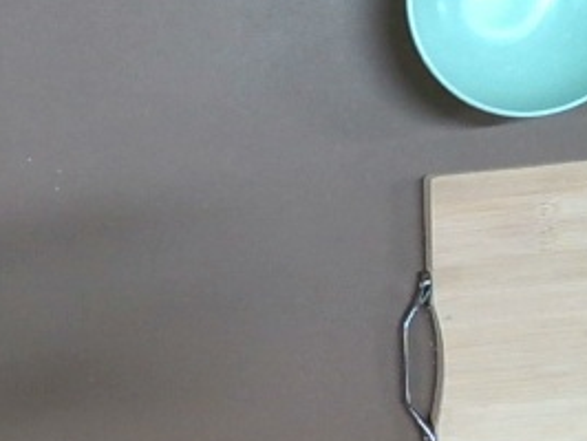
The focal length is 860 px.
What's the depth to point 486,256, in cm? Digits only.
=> 54.6
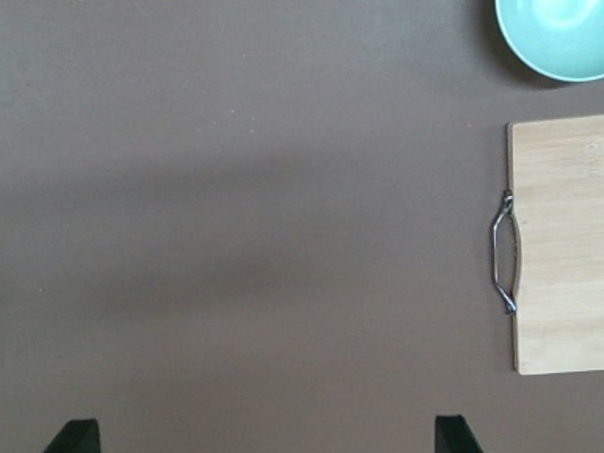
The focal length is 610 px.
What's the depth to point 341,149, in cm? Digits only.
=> 54.2
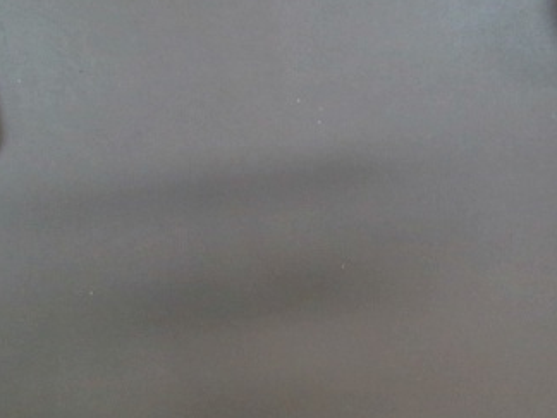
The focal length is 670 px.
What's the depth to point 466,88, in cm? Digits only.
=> 52.6
